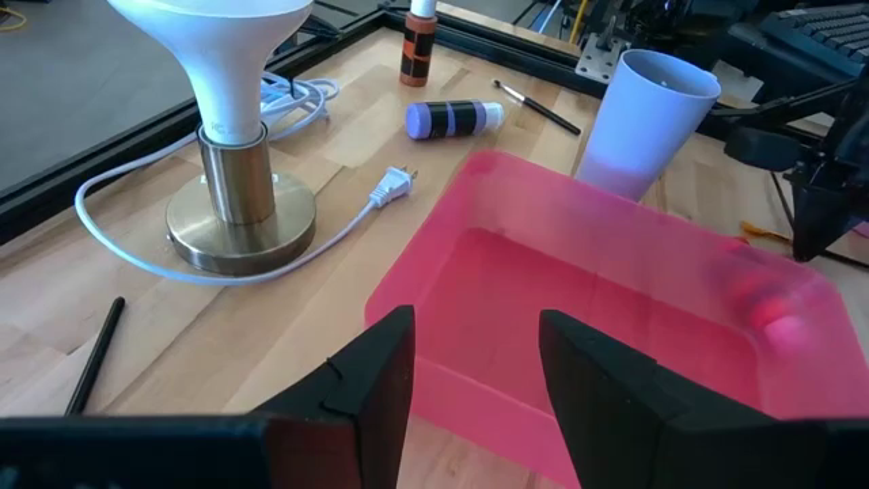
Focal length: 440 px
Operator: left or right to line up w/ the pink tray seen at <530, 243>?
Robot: right
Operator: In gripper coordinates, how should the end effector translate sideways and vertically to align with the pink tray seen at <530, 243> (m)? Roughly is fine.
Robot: right 0.06 metres, down 0.06 metres
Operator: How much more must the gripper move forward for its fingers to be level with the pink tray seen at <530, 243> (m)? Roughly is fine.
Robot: 0.24 metres
